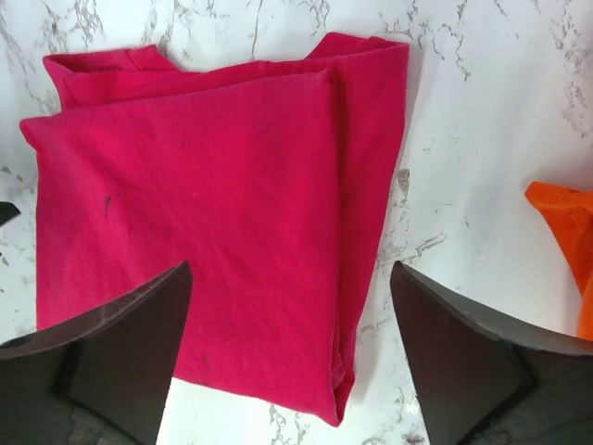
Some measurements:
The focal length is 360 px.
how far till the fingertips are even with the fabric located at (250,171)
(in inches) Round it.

approx. 3in

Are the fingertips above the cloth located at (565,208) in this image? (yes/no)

no

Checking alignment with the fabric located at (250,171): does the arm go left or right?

left

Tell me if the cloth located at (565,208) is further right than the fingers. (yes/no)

yes

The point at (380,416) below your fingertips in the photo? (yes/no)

yes

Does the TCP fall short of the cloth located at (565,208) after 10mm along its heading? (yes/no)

yes

